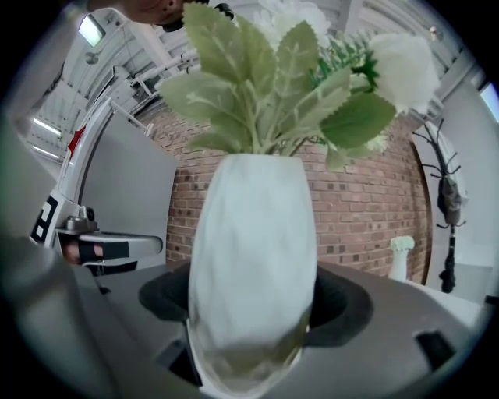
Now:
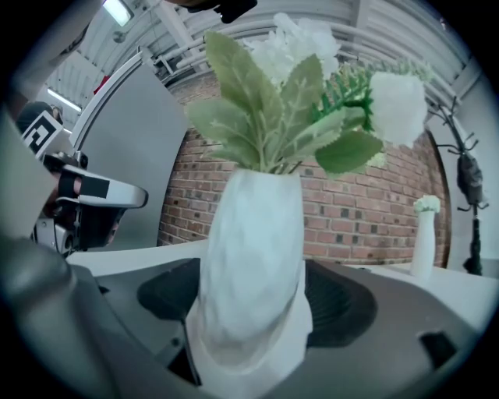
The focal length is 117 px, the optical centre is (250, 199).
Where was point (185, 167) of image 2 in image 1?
[180, 213]
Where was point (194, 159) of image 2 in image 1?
[188, 205]
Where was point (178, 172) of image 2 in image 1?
[174, 218]
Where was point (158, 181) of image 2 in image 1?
[158, 235]
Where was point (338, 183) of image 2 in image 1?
[324, 224]
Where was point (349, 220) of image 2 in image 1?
[333, 254]
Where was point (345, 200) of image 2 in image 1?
[330, 238]
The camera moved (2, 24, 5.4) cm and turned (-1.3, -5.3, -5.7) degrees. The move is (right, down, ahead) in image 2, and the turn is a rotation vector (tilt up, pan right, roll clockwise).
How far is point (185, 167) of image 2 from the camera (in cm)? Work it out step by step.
Same point in image 1: (180, 213)
Lens distortion: too large to triangulate
Depth ≈ 69.3 cm
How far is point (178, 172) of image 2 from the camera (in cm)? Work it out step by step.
Same point in image 1: (174, 218)
Lens distortion: too large to triangulate
Depth ≈ 70.0 cm
